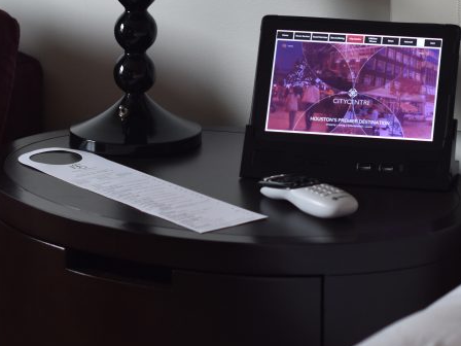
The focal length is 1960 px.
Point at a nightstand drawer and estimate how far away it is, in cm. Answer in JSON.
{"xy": [149, 329], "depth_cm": 222.6}
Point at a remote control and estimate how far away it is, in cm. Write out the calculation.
Position in the image: (309, 195)
Edge pixels: (259, 182), (356, 208)
Span in pixels = sqrt((356 - 259)^2 + (208 - 182)^2) = 100 px
Real span: about 11.6 cm
Depth = focal length * real span / span in pixels = 1960 * 11.6 / 100 = 227.4 cm
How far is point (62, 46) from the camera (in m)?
2.83
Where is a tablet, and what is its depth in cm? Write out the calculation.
Position in the image: (355, 102)
Edge pixels: (252, 102), (452, 102)
Span in pixels = 452 - 252 = 200 px
Real span: about 24.5 cm
Depth = focal length * real span / span in pixels = 1960 * 24.5 / 200 = 240.1 cm
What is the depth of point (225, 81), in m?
2.70
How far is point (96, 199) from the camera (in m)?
2.31
